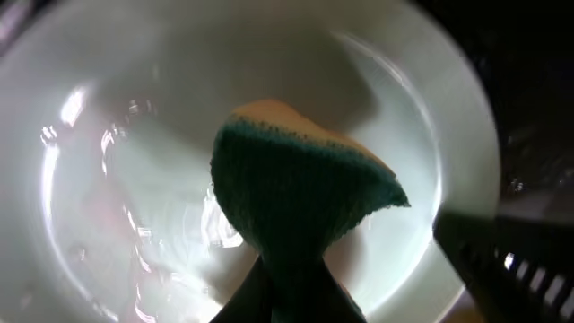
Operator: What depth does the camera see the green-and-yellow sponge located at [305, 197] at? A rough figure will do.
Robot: That's 8 cm.
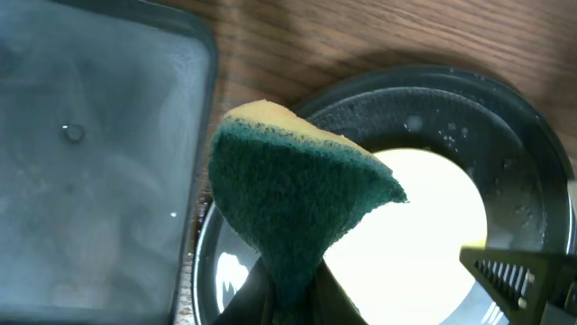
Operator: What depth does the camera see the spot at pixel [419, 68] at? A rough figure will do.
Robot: That's 23 cm.
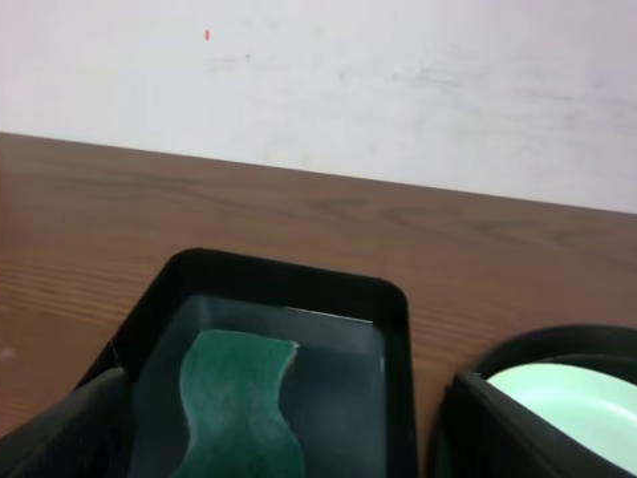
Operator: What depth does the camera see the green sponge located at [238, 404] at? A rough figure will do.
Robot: That's 24 cm.
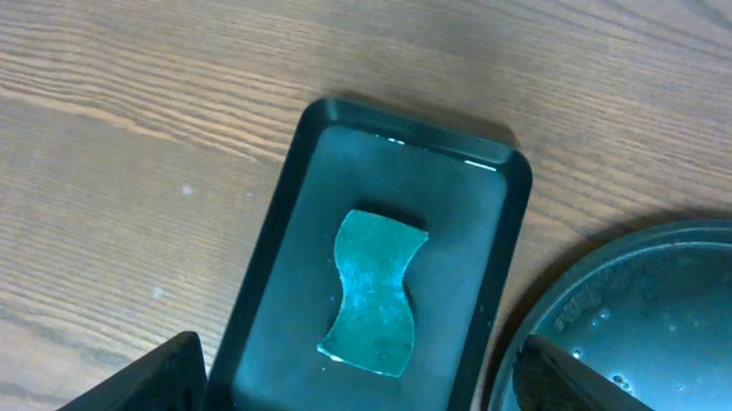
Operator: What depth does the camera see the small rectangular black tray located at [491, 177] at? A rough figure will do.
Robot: That's 37 cm.
